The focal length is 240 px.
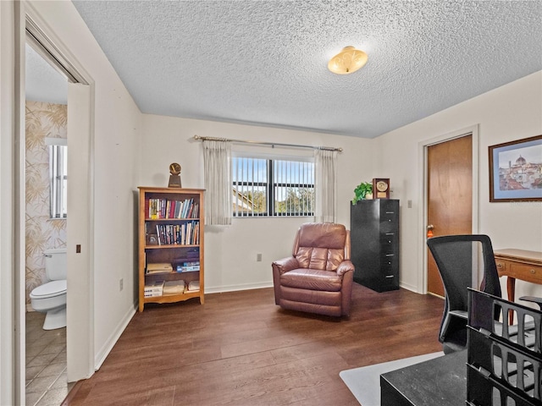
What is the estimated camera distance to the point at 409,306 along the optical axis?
3000 mm

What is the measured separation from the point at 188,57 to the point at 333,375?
2.75 meters

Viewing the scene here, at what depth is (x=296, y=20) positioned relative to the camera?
1.64 meters

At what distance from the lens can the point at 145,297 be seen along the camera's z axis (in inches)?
113

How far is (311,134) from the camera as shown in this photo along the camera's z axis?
406 cm

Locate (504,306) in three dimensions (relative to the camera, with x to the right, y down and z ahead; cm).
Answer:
(42, 19, 44)

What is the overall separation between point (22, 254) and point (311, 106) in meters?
2.91

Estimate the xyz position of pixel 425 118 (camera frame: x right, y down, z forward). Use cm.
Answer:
(218, -119, 343)

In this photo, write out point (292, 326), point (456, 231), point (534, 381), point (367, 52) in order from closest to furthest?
point (534, 381) → point (367, 52) → point (292, 326) → point (456, 231)

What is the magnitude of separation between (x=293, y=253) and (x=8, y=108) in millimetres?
2898

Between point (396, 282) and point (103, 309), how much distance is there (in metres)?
3.68

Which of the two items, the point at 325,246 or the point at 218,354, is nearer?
the point at 218,354

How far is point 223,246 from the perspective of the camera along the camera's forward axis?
357 centimetres

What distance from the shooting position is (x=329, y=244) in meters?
3.18

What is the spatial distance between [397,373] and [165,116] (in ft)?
12.1

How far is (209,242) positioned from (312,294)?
1.67 meters

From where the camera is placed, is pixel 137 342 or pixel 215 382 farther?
pixel 137 342

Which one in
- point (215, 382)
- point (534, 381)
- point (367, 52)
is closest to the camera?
point (534, 381)

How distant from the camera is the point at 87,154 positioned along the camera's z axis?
5.74 ft

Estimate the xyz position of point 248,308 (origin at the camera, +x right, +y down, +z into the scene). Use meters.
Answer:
(-0.27, 1.27, 2.94)

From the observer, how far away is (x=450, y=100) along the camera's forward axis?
2867 mm

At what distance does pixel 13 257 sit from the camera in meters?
1.01

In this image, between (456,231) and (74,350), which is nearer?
(74,350)
